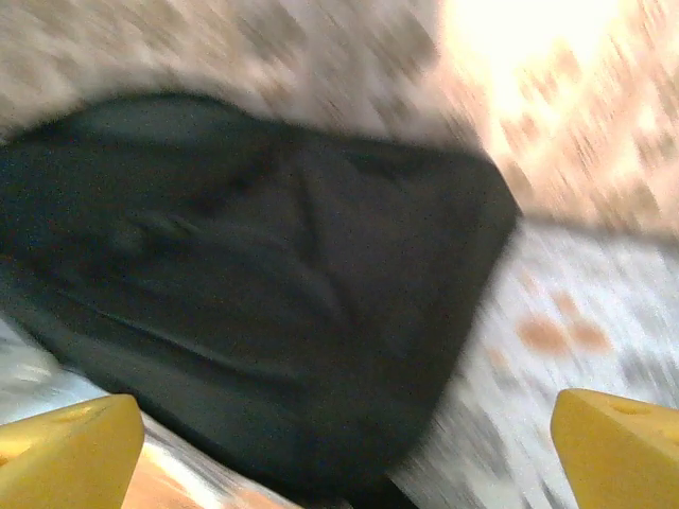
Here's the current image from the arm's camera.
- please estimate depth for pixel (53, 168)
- Measured from the camera, pixel (53, 168) is 33.1 cm away.
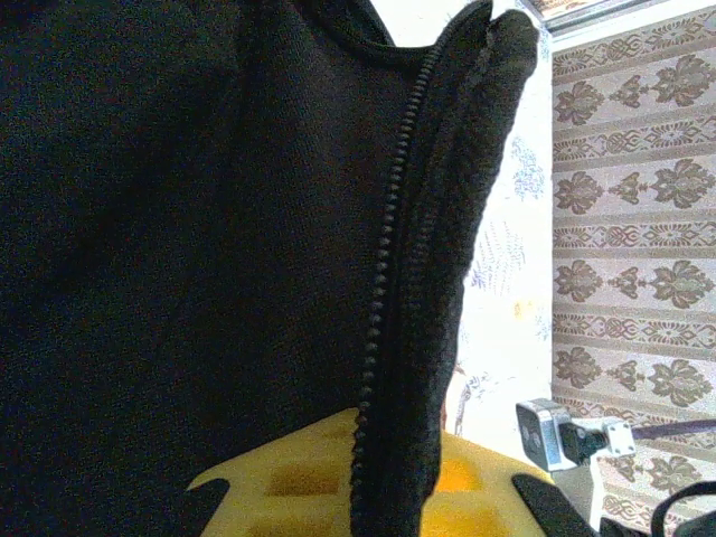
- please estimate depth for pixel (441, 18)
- Measured from the camera, pixel (441, 18) is 41.0 cm away.
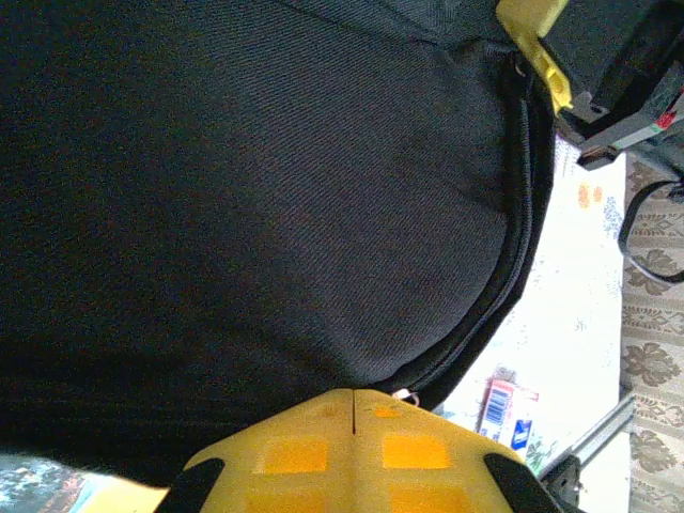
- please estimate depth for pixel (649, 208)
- Measured from the camera, pixel (649, 208) is 60.0 cm away.
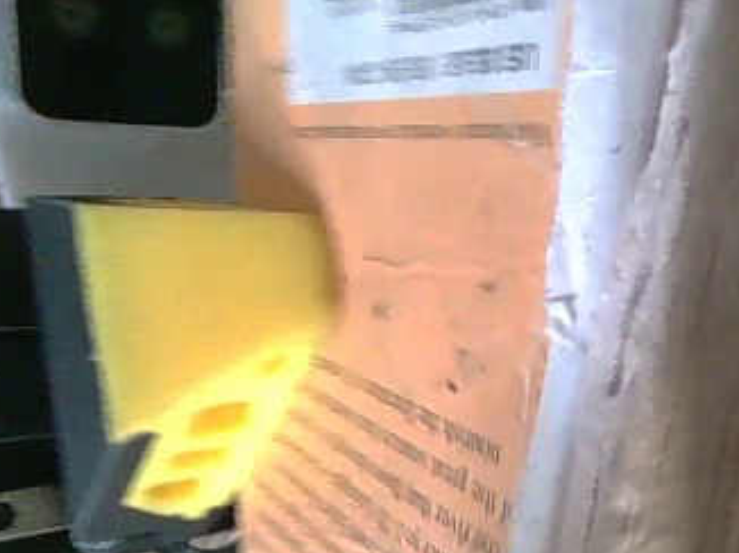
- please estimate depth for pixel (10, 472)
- Measured from the camera, pixel (10, 472) is 17.3 cm away.
